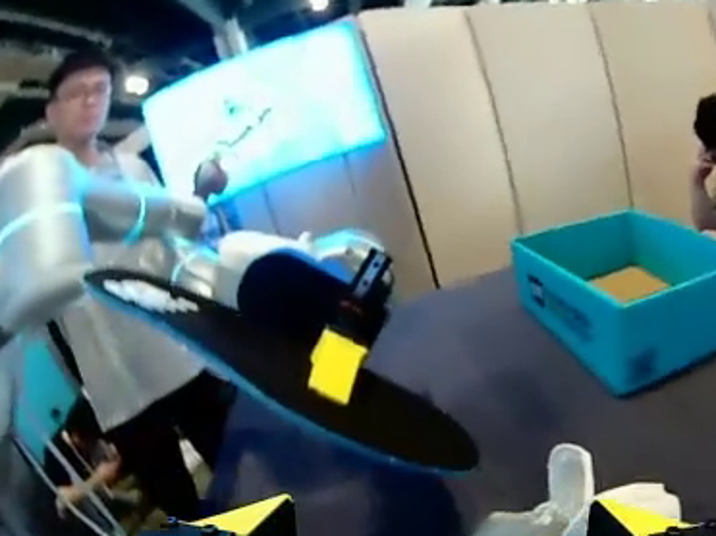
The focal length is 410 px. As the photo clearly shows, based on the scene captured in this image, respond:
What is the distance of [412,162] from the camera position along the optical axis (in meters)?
1.977

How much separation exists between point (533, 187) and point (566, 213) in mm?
273

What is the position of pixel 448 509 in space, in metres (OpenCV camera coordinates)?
(0.094, 0.268, 0.387)

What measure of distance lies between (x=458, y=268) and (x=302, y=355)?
6.633 ft

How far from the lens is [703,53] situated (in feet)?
5.363

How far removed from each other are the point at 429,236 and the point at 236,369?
1958 mm

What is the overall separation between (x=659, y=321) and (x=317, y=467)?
51.8 cm

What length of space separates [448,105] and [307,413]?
209.6 cm

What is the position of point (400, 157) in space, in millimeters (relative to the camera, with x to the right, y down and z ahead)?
(189, -551, 1955)

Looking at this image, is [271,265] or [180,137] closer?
[271,265]

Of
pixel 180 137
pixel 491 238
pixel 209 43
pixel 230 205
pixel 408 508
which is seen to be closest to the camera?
pixel 408 508

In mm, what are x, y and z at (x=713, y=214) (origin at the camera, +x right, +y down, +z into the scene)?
(1167, -263, 994)

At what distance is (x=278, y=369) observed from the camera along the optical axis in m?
0.199

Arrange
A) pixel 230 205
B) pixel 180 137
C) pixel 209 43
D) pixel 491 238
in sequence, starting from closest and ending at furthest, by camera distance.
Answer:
1. pixel 180 137
2. pixel 230 205
3. pixel 491 238
4. pixel 209 43

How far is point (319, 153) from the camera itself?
1.843 metres

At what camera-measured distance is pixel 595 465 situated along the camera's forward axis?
361 mm

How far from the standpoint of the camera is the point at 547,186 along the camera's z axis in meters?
2.186

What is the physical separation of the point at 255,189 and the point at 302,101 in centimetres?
49.3

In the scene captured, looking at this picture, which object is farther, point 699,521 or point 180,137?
point 180,137

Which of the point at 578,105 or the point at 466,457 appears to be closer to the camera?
the point at 466,457

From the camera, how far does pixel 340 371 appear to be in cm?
20.7

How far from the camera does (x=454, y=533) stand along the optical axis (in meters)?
0.353

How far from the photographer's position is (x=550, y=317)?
630 mm
